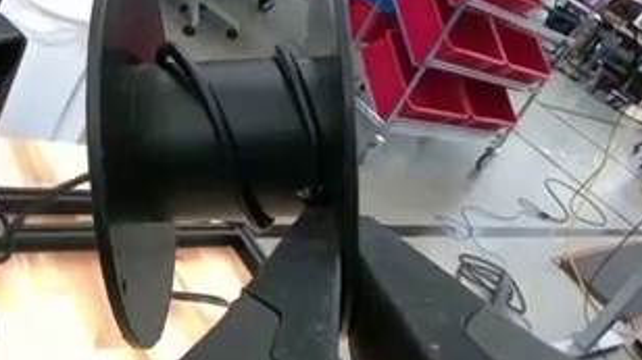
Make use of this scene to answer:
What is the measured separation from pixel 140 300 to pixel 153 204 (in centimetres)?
1.8

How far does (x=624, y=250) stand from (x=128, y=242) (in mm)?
4078

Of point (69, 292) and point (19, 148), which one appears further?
point (19, 148)

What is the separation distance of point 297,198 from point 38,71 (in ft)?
5.790

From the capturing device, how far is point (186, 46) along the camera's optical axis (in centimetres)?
341.7

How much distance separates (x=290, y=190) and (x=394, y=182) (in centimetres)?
323.2

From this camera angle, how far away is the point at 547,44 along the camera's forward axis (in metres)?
3.816

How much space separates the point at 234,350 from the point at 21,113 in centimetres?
190.3

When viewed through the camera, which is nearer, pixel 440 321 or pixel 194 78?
pixel 440 321

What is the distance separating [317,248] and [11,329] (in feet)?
1.778

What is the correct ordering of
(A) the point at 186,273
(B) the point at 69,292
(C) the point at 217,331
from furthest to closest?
(A) the point at 186,273 > (B) the point at 69,292 > (C) the point at 217,331

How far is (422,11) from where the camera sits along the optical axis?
3.197m

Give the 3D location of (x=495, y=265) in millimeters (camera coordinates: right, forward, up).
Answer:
(764, 3084, -373)

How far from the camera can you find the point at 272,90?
0.404ft

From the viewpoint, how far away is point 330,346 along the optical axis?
66 mm

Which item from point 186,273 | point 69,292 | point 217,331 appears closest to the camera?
point 217,331

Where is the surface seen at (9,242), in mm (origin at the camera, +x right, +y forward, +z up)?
(-285, 603, -57)

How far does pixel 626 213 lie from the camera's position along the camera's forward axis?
460.1 centimetres

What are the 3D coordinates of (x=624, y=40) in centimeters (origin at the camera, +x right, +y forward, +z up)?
(240.1, 542.2, 111.9)

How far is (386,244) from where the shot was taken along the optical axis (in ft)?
0.301

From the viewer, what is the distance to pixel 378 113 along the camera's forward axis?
10.959ft

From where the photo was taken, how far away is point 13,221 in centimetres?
63.9
